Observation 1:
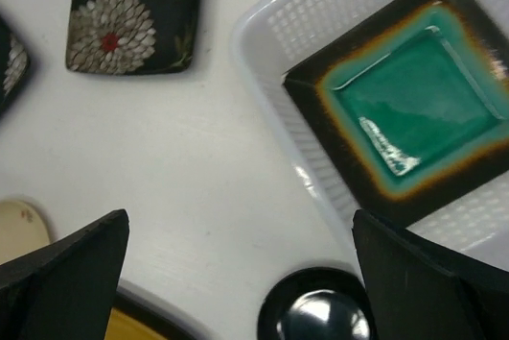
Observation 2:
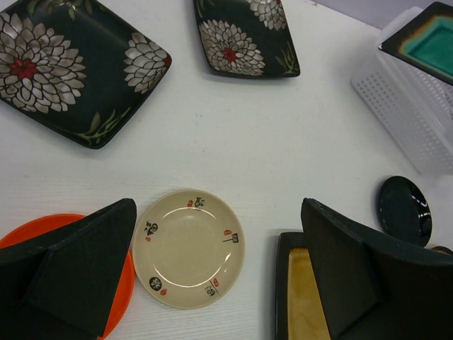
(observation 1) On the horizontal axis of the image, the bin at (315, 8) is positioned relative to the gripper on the right.
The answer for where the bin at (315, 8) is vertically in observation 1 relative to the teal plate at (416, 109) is up.
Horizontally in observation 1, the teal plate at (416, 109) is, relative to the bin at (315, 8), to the right.
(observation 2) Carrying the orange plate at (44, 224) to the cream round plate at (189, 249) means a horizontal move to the right in the frame.
